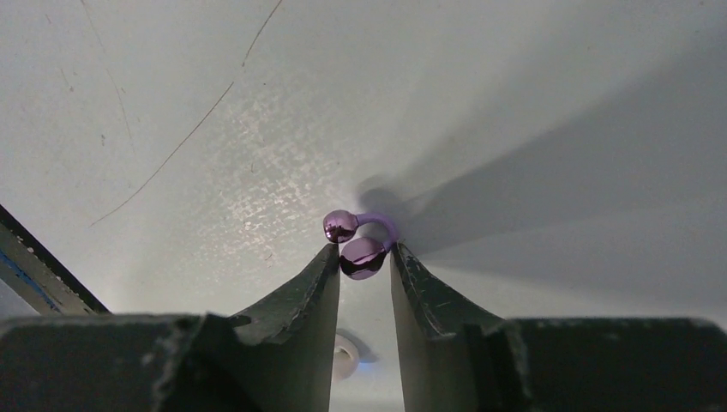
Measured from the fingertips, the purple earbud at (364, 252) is 0.006 metres away.
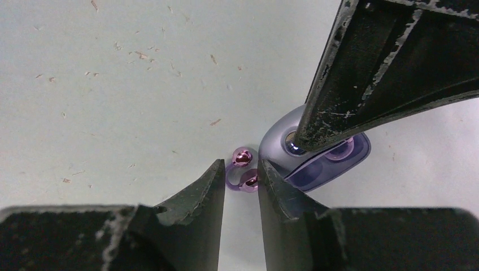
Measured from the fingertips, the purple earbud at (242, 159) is 0.011 metres away.
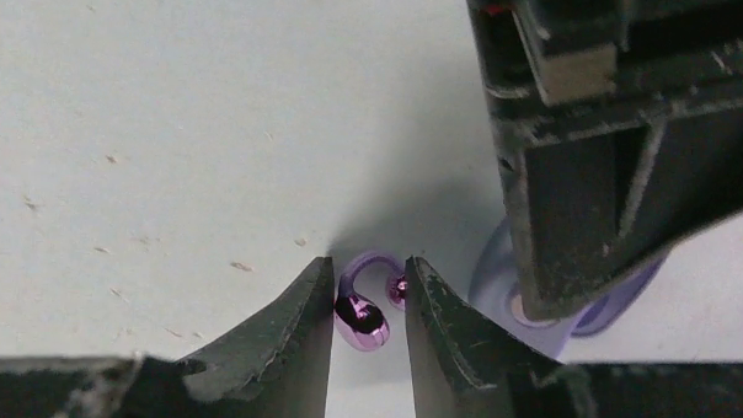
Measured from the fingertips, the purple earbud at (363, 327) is 0.017 metres away.
